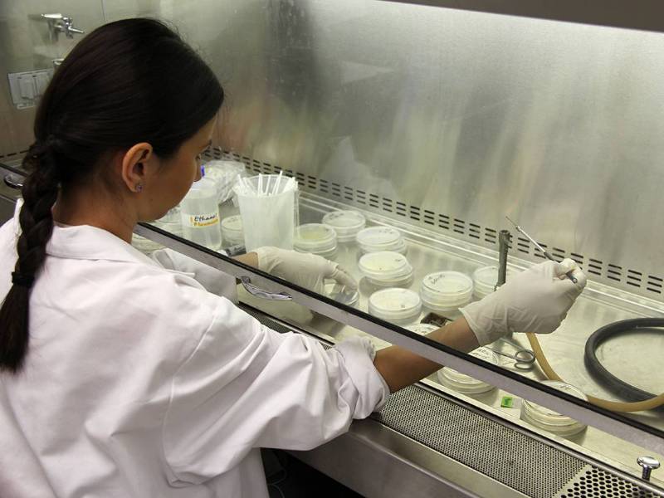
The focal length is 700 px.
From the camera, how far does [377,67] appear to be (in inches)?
68.0

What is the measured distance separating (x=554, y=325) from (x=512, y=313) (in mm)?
74

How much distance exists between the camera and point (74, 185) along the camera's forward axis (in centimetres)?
118

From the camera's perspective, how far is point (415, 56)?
5.42ft

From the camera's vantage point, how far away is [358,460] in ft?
4.61

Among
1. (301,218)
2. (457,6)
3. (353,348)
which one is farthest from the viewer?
(301,218)

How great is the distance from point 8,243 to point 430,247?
2.88ft

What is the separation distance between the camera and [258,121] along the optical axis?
6.58ft

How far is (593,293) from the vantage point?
1357mm

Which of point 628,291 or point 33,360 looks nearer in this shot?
point 33,360

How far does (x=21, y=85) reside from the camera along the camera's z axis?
227 centimetres

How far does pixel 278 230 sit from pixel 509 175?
540 millimetres

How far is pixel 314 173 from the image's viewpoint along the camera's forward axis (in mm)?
1912

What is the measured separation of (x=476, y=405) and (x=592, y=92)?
0.68m

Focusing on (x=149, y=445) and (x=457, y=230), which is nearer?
(x=149, y=445)

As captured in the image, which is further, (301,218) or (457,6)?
(301,218)

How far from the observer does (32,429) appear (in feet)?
3.82

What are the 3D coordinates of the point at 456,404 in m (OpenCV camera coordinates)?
(0.25, 0.32, 1.43)

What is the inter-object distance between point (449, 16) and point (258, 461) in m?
1.04

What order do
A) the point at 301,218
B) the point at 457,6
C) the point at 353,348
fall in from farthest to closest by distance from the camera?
1. the point at 301,218
2. the point at 353,348
3. the point at 457,6

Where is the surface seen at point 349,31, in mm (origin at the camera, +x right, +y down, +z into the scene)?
(44, -539, 1741)

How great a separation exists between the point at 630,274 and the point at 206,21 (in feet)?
4.09

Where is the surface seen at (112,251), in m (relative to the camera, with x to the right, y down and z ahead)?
(-0.36, 0.00, 1.15)
